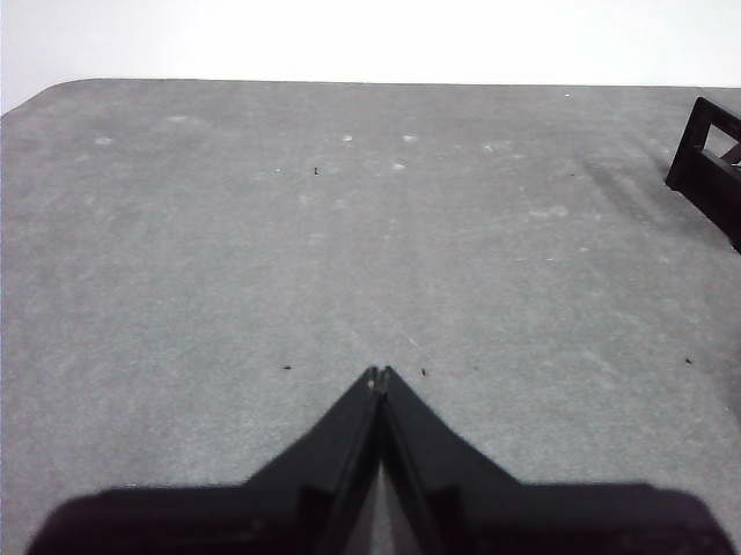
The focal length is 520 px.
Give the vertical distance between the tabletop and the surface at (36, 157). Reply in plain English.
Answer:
Relative to the tabletop, the height of the surface at (36, 157) is 0 mm.
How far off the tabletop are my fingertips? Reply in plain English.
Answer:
The tool tip's height over the tabletop is 107 mm.
